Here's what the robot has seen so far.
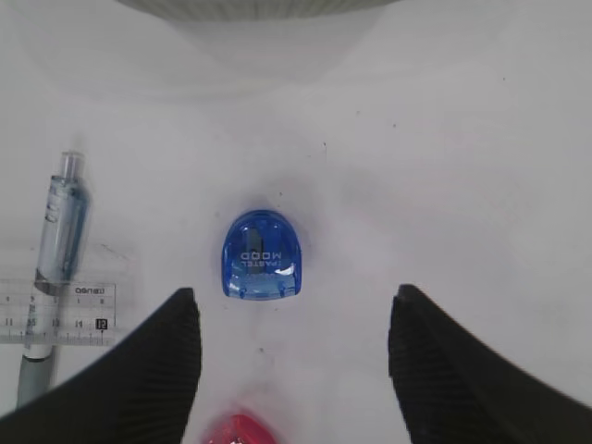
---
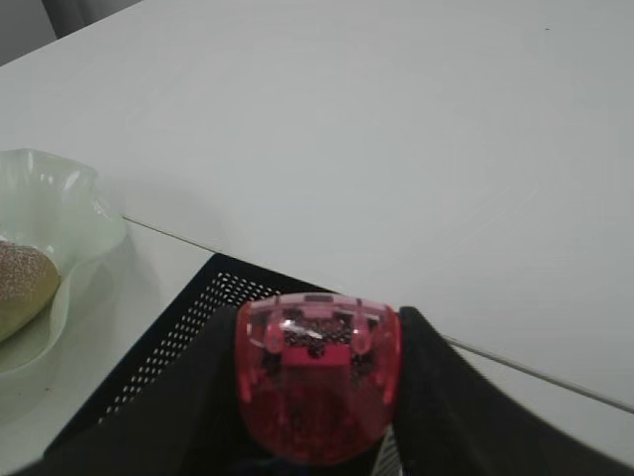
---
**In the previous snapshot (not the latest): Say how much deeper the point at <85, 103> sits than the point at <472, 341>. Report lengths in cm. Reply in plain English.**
The point at <85, 103> sits 11 cm further back.

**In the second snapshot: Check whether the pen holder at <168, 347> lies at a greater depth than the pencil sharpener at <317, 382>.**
yes

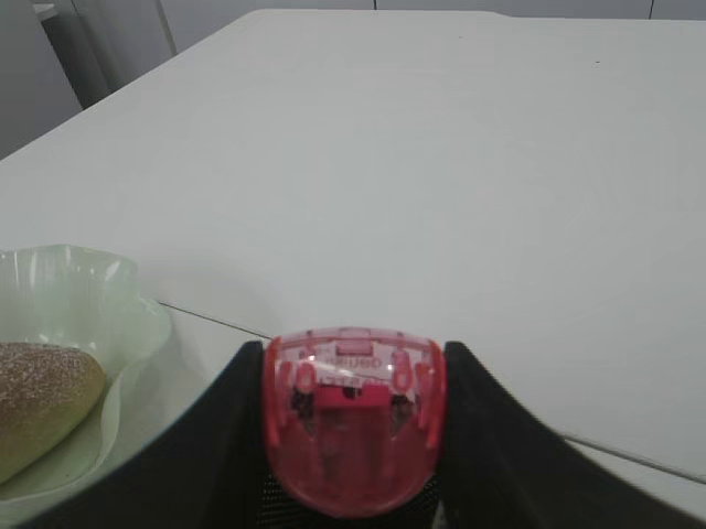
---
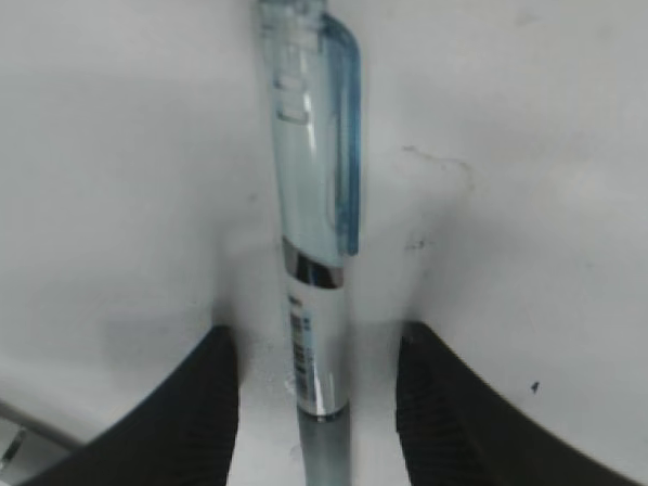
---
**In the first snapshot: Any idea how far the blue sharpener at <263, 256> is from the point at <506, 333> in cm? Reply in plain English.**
Just about 14 cm.

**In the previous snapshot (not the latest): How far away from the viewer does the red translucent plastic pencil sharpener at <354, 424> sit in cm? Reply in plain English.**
Looks like 10 cm.

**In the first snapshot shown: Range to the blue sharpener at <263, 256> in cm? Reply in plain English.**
About 20 cm.

